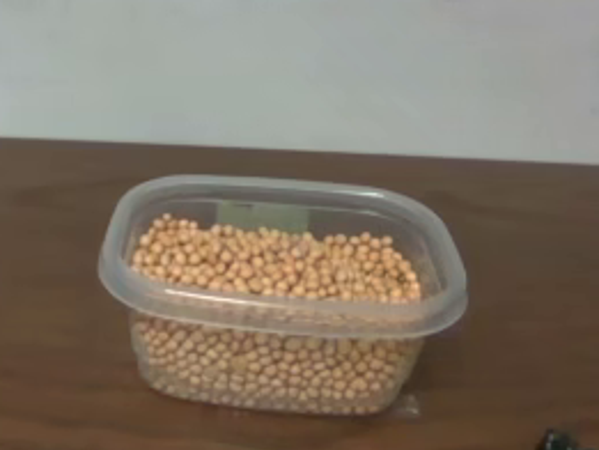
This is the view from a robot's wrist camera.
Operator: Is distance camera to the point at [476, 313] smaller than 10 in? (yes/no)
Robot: No
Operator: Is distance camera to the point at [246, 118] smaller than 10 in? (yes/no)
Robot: No
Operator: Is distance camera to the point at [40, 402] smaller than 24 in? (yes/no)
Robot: Yes
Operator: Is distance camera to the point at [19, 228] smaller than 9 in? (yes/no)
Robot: No
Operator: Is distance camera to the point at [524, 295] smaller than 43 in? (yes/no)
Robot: Yes
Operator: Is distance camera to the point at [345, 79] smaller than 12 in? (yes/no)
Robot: No
